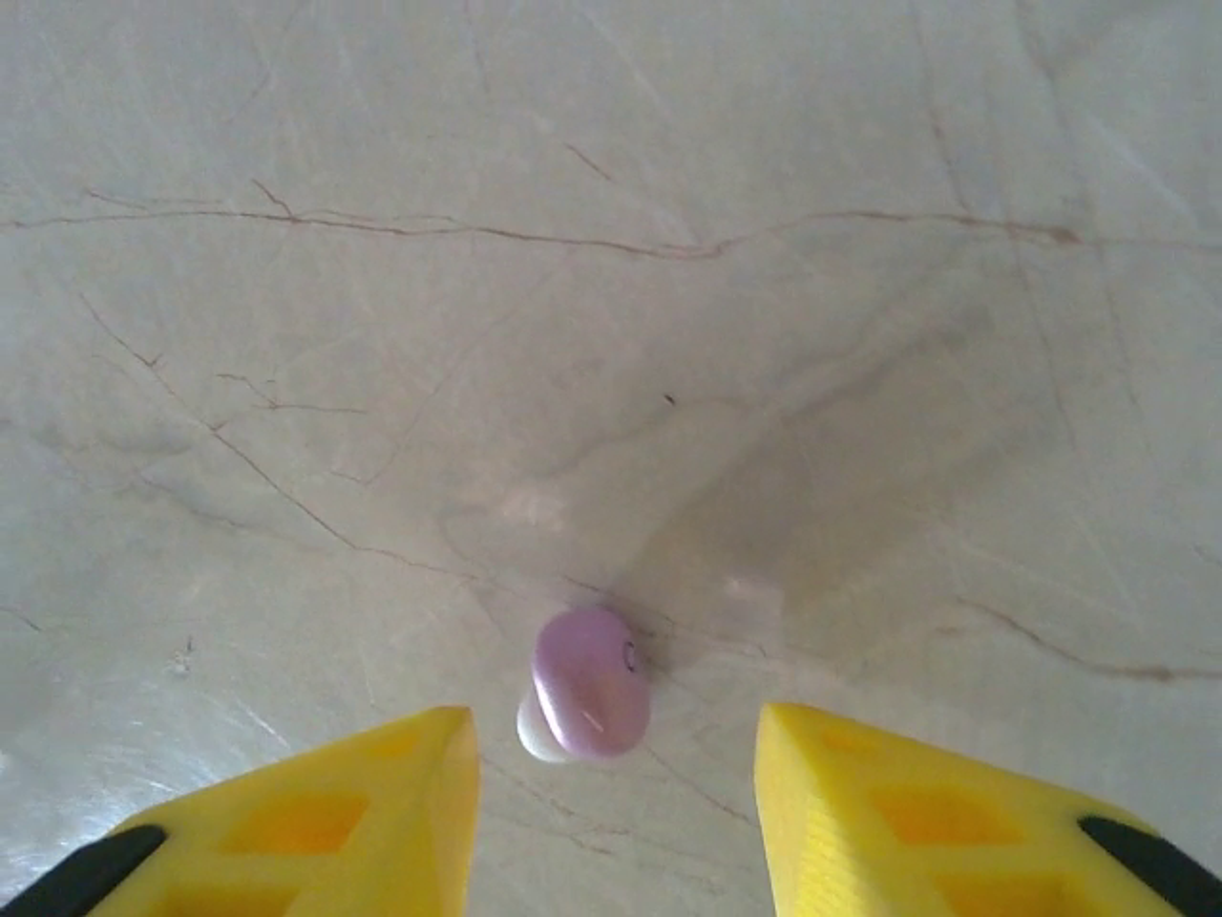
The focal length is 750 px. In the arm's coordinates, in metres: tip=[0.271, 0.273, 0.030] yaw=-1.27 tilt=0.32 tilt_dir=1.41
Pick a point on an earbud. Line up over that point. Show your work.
Earbud: at (583, 711)
Spot straight below the gripper: (635, 694)
Gap right in the picture ≈ -0.007 m
Gap up in the picture ≈ -0.002 m
Picture right, in the arm's axes = (cos(yaw), sin(yaw)) = (cos(-1.27), sin(-1.27)) = (0.296, -0.955)
Picture up, in the arm's axes = (-sin(yaw), cos(yaw)) = (0.955, 0.296)
Move = gap right × picture right + gap up × picture up = -0.007 × (0.296, -0.955) + (-0.002) × (0.955, 0.296) = (-0.004, 0.006) m
New position = tip + move = (0.271, 0.273) + (-0.004, 0.006) = (0.267, 0.279) m
Distance to move = √((-0.004)² + 0.006²) = 0.007 m
Lined up before the move (within 0.02 m)? 0.007 < 0.02, so yes
